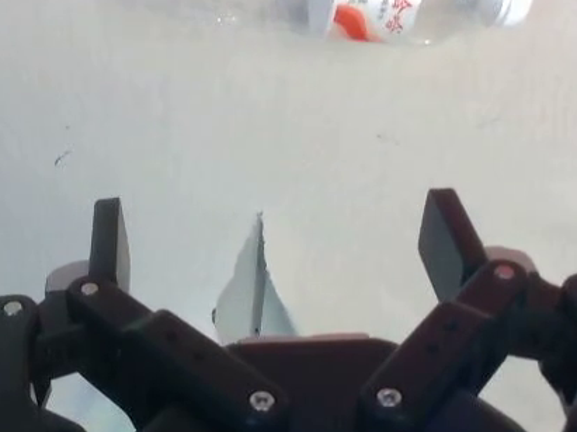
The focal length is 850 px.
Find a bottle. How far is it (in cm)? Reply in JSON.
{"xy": [381, 11], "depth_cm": 47.7}
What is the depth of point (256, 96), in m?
0.581
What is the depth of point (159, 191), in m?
0.632
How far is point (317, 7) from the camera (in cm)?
48.1
